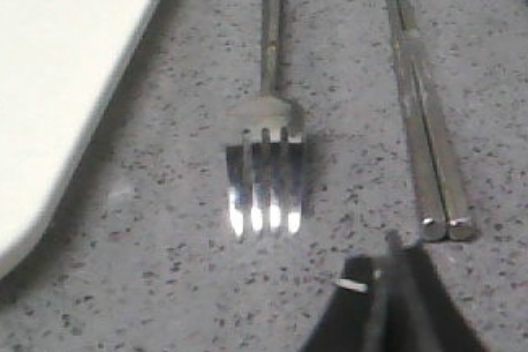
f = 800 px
Q: lateral offset of the tray at column 8, row 10 from the end effector's fingertips.
Left by 6.0 in.

how much further does the gripper need to advance to be level with the tray at column 8, row 10
Approximately 8.5 in.

